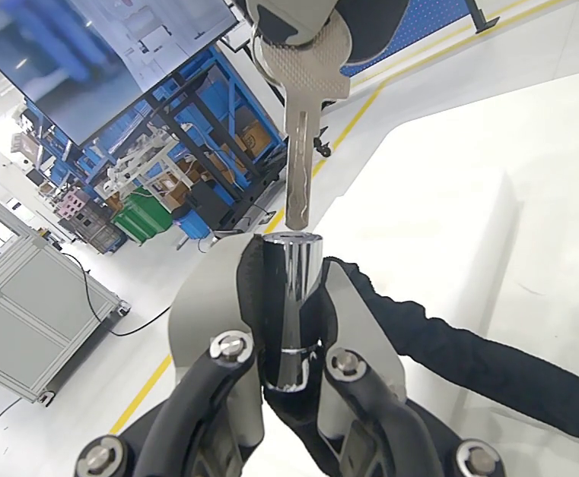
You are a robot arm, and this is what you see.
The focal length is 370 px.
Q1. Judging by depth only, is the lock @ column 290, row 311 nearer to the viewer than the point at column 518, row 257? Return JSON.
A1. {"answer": true}

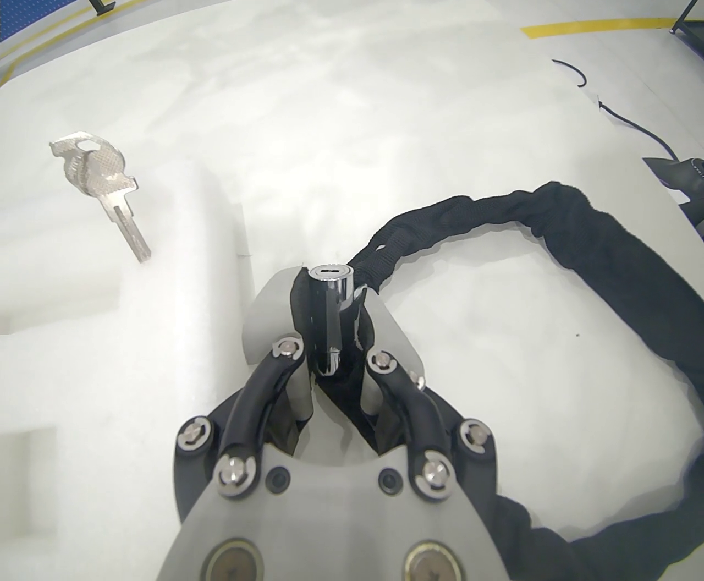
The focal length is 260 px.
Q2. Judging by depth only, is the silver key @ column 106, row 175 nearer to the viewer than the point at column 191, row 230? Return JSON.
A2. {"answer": true}

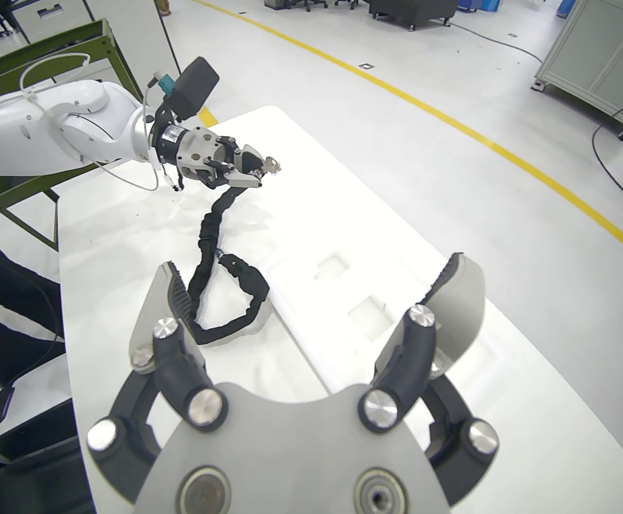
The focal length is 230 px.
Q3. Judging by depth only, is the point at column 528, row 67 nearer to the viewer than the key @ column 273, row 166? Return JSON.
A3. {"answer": false}

